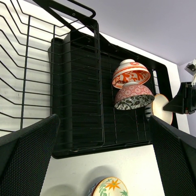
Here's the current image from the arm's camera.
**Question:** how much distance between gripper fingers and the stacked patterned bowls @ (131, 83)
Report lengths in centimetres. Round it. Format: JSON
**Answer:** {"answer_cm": 31}

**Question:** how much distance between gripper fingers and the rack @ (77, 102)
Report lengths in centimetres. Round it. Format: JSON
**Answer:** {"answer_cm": 29}

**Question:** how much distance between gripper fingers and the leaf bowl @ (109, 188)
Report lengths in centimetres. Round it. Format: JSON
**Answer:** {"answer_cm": 35}

